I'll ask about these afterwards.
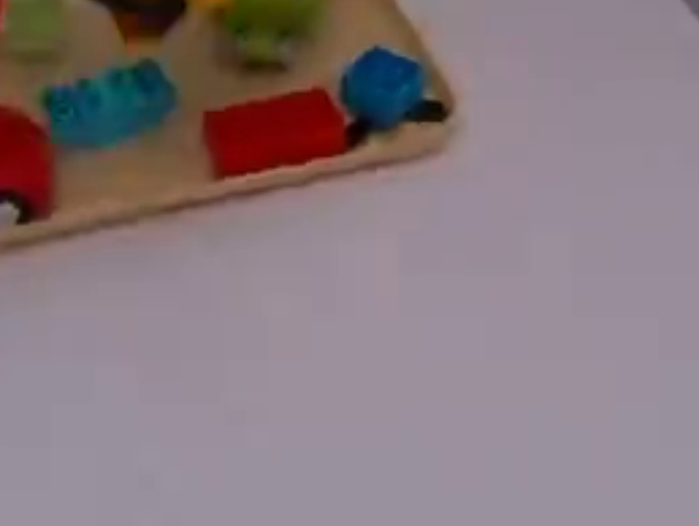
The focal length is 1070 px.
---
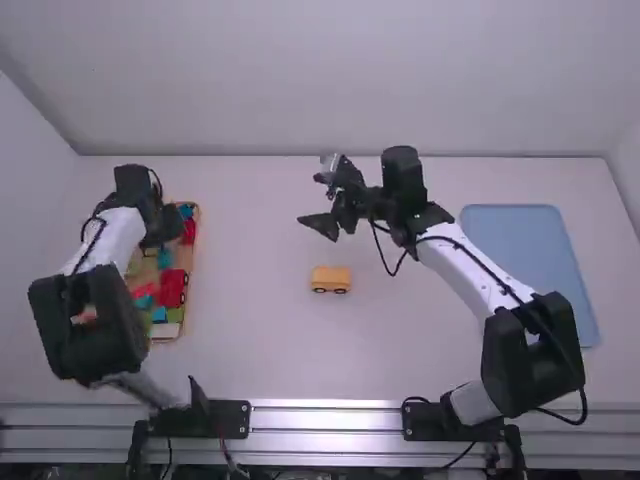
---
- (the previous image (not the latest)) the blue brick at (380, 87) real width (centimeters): 3.6
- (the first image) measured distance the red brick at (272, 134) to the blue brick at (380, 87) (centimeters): 5.8
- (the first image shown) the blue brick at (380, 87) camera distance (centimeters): 52.0
